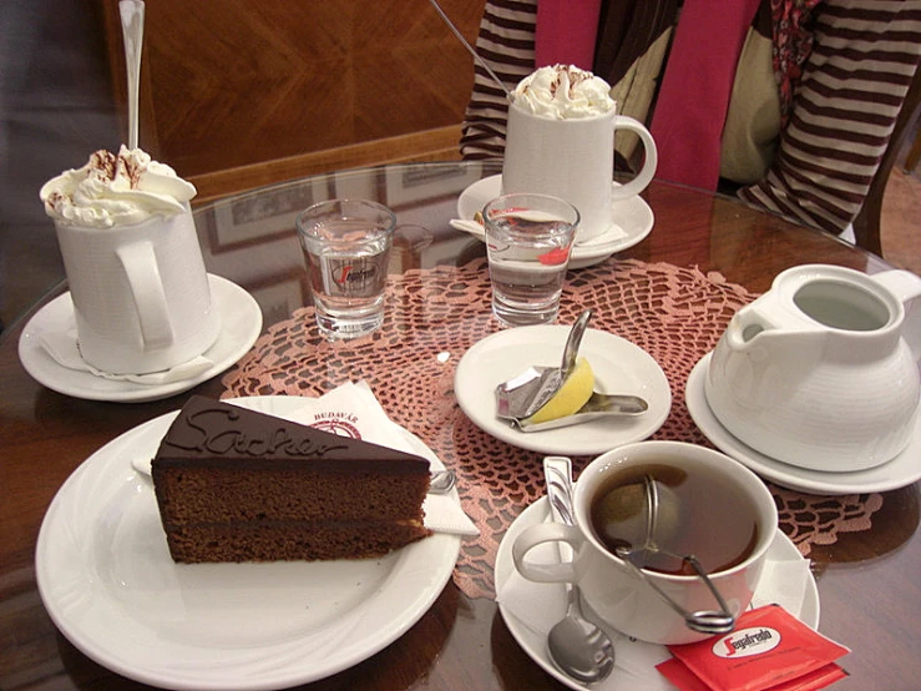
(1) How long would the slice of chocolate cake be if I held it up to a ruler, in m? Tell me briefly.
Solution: 0.129 metres end to end.
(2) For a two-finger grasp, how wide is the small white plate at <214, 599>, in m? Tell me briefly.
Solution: Somewhere near 0.175 metres.
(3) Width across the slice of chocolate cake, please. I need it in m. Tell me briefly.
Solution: Something like 0.067 metres.
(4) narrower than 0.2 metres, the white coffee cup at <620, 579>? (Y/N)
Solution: Y
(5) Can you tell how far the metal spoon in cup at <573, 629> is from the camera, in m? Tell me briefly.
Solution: 0.590 metres or so.
